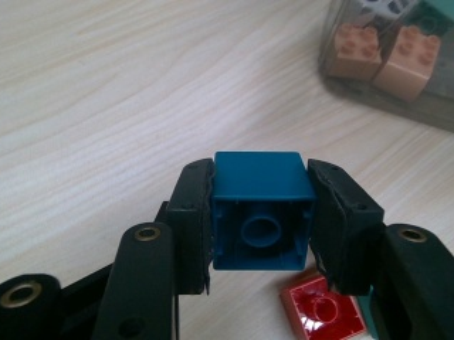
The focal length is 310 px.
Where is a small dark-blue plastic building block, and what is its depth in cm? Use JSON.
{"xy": [261, 196], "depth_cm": 9.4}
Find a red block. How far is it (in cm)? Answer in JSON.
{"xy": [322, 313], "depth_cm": 16.0}
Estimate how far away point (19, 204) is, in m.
0.183
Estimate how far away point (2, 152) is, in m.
0.193
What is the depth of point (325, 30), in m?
0.243
